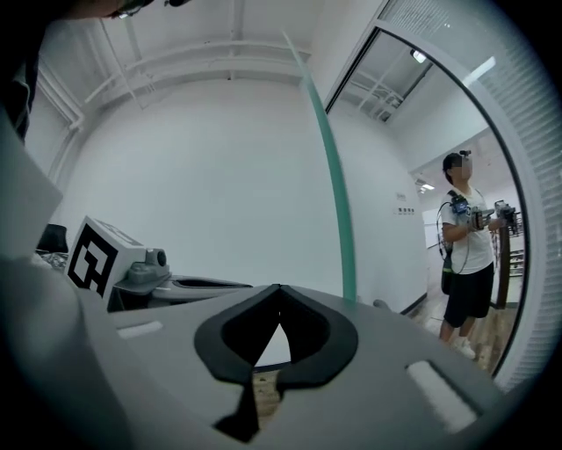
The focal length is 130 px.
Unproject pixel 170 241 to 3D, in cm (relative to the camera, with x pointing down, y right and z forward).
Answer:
(13.2, -79.8, 78.5)

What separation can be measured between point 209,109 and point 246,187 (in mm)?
1045

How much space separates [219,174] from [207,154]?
23.7 centimetres

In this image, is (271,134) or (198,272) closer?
(198,272)

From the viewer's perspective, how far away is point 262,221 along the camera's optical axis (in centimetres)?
94.9

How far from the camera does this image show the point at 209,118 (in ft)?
3.316

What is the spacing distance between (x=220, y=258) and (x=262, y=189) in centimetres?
59.0

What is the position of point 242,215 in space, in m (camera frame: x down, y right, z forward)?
(-0.051, -0.281, 0.926)

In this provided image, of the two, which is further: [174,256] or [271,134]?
[271,134]

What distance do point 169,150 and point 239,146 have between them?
0.639 metres

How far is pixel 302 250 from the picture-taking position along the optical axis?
0.963m

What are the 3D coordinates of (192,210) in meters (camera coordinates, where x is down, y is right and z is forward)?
(-0.090, -0.648, 0.856)

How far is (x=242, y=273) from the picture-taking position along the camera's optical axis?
862 mm

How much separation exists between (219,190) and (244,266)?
1.918ft

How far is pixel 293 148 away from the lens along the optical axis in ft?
3.635

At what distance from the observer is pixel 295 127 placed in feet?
3.832

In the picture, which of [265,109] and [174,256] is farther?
[265,109]

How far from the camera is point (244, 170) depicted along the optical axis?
3.238 ft

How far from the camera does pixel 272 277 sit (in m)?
0.897

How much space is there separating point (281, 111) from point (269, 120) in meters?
0.237

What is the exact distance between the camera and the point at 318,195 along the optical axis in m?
1.057
